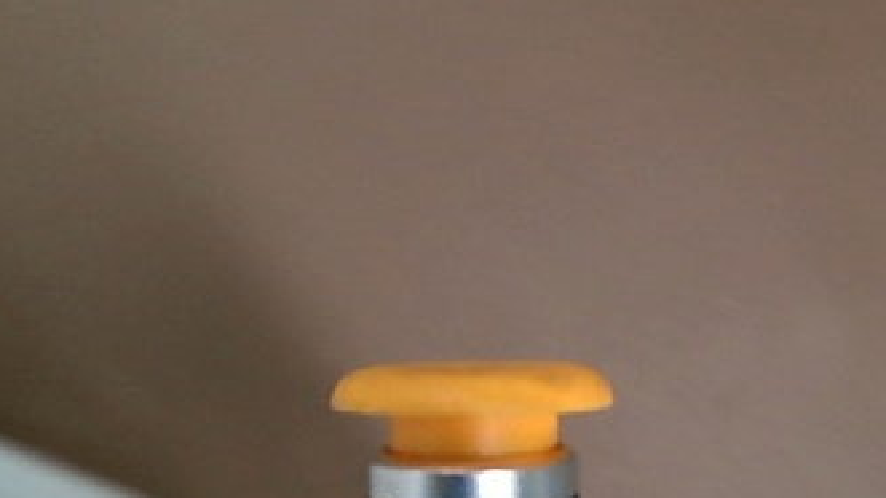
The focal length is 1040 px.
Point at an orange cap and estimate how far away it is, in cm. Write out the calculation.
Location: (472, 392)
Edges: (472, 362), (472, 461)
Size in pixels = 461 - 362 = 99 px
Real size ~ 1.3 cm
Depth = focal length * real size / size in pixels = 1040 * 1.3 / 99 = 13.7 cm
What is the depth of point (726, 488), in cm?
43.0
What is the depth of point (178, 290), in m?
0.417
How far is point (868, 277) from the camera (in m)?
0.439
